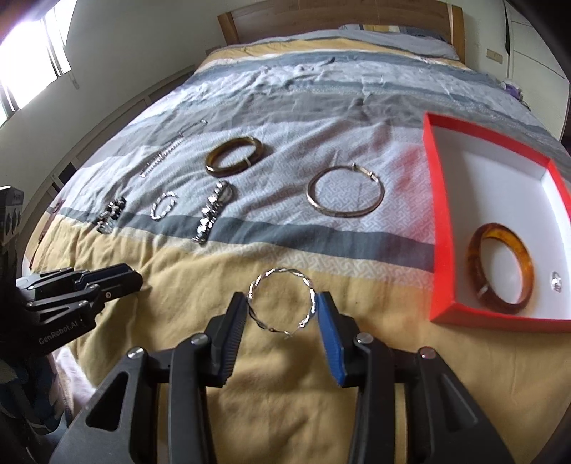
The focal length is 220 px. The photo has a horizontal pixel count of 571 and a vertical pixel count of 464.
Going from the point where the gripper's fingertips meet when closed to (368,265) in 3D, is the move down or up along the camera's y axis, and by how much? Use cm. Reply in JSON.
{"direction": "up", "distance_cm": 2.0}

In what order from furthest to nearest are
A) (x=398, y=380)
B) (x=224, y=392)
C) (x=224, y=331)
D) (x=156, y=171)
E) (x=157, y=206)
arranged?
(x=156, y=171), (x=157, y=206), (x=224, y=392), (x=224, y=331), (x=398, y=380)

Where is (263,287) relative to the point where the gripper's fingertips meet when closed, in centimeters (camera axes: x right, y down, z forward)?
(-1.4, -0.5, 1.5)

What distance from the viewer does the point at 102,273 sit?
0.479 feet

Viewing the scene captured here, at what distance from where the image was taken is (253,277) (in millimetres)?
149

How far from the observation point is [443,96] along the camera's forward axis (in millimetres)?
296

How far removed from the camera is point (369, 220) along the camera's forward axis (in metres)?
0.16

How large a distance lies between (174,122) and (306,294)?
51.8 cm

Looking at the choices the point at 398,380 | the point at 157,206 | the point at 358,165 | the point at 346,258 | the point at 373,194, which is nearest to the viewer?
the point at 398,380

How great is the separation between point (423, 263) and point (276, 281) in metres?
0.10

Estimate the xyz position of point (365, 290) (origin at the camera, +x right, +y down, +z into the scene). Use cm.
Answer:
(5.3, 3.2, 12.9)

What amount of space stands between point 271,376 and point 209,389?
0.04 meters

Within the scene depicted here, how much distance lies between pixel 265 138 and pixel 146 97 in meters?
1.69

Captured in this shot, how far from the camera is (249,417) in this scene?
94 mm

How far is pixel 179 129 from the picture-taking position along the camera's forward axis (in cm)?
38.6

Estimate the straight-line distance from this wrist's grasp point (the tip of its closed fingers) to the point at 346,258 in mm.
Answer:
51

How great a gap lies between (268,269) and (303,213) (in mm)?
56

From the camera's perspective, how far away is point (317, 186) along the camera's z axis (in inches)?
7.62

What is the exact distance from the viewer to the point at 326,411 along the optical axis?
0.09 m

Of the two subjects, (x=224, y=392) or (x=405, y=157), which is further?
(x=405, y=157)

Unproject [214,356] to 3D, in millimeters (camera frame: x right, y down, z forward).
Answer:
(-25, 43, 71)

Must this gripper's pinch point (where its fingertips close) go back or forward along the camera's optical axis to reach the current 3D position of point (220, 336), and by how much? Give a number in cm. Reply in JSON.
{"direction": "back", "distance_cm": 4.9}

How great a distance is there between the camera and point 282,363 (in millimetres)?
114

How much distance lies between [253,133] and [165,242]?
7.52 inches

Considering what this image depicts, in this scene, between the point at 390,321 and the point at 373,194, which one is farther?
the point at 373,194

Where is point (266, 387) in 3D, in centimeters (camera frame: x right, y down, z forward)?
(-0.9, 8.5, 10.5)

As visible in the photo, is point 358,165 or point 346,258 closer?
point 346,258
